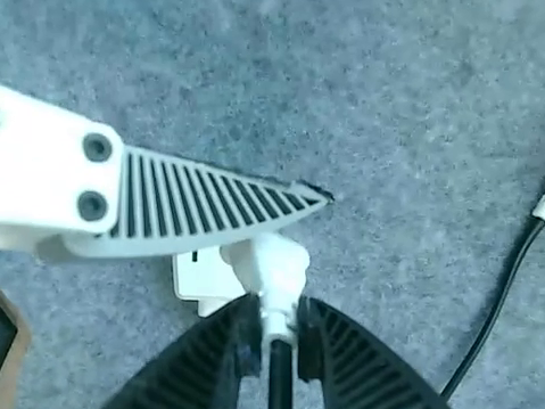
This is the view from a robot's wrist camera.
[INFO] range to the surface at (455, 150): 8.4 in
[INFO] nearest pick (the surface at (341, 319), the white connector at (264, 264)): the surface at (341, 319)
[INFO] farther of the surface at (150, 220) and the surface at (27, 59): the surface at (27, 59)
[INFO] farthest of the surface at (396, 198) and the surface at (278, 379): the surface at (396, 198)
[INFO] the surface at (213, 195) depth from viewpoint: 5.3 in
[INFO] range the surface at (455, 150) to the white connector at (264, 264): 4.6 in
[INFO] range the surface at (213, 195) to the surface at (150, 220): 0.8 in
